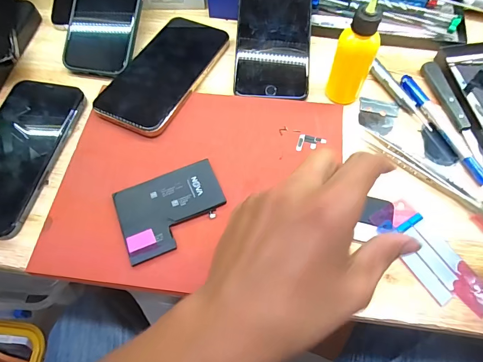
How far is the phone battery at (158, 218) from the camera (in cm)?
27.9
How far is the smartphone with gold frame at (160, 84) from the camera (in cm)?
34.6
